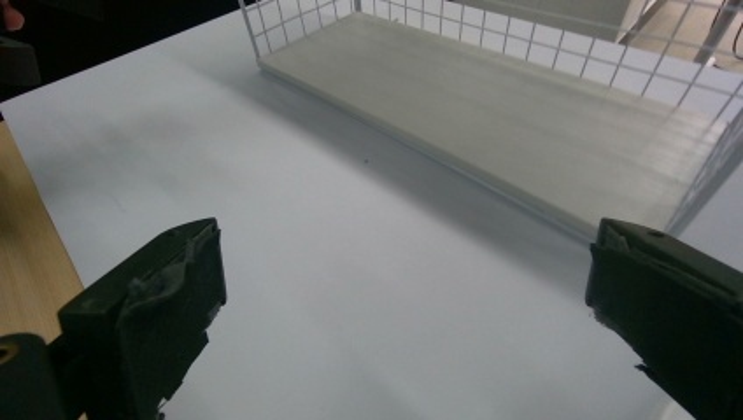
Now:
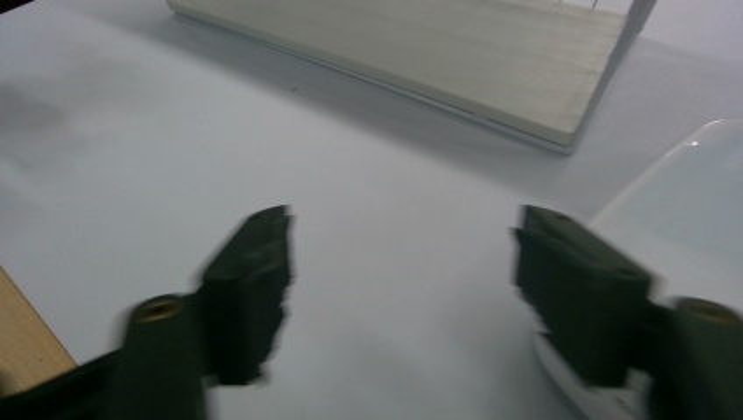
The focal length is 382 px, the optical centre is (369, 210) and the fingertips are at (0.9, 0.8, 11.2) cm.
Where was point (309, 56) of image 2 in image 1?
[384, 130]
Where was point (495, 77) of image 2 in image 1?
[568, 176]
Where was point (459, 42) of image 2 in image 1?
[534, 133]
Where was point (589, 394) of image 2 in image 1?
out of view
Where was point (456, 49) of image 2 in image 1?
[530, 140]
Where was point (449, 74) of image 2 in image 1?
[522, 167]
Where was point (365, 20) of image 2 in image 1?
[441, 98]
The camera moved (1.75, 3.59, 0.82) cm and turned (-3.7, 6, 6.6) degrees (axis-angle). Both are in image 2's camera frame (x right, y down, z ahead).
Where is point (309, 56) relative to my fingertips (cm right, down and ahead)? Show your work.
In image 1: (384, 130)
Lens distortion: small
Corrected for the turn = (384, 130) rotated by (3.7, -6, -6.6) degrees = (333, 105)
Disparity in y = 105 - 56 = 49 px
Pixels from centre = 105 - 210 = -105 px
Depth = (focal length · move down - pixels from centre · move ahead) / disparity = (382 · 3.59 - (-105) · 0.82) / 49 = (1371.38 - (-86.1)) / 49 = 1457.48 / 49 = 29.7 cm
Right of the camera = (x - centre x) · depth / focal length = (309 - 369) · 29.7 / 382 = -4.7 cm
Down from the camera = (y - centre y) · depth / focal length = (56 - 210) · 29.7 / 382 = -12.0 cm
From the fingertips = (right, down, depth) - fingertips = (-4.7, -12.0, 29.7) - (0.9, 0.8, 11.2) = (-5.6, -12.8, 18.5) cm
Would closing now pinch that exact spot? no
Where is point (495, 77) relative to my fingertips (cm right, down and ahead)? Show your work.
In image 1: (568, 176)
Lens distortion: small
Corrected for the turn = (568, 176) rotated by (3.7, -6, -6.6) degrees = (515, 134)
Disparity in y = 134 - 77 = 57 px
Pixels from centre = 134 - 210 = -76 px
Depth = (focal length · move down - pixels from centre · move ahead) / disparity = (382 · 3.59 - (-76) · 0.82) / 57 = (1371.38 - (-62.32)) / 57 = 1433.7 / 57 = 25.2 cm
Right of the camera = (x - centre x) · depth / focal length = (495 - 369) · 25.2 / 382 = 8.3 cm
Down from the camera = (y - centre y) · depth / focal length = (77 - 210) · 25.2 / 382 = -8.8 cm
From the fingertips = (right, down, depth) - fingertips = (8.3, -8.8, 25.2) - (0.9, 0.8, 11.2) = (7.4, -9.6, 14.0) cm
Would closing now pinch that exact spot? no
